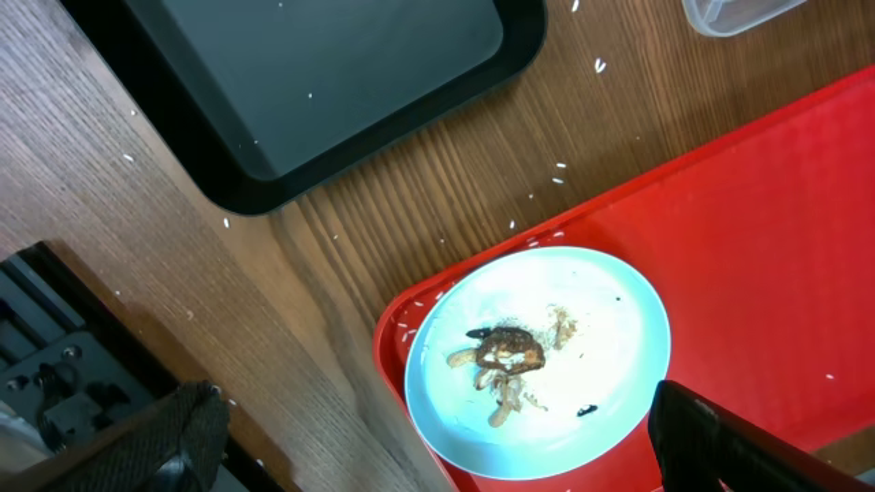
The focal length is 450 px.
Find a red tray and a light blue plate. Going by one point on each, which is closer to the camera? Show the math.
Red tray: pixel (740, 224), depth ≈ 30.5 cm
Light blue plate: pixel (542, 444), depth ≈ 33.7 cm
Compare the depths: 30.5 < 33.7
Closer to the camera: red tray
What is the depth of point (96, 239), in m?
0.26
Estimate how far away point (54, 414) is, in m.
0.26
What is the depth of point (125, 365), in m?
0.26
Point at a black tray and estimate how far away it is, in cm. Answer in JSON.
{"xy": [250, 172], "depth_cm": 25.2}
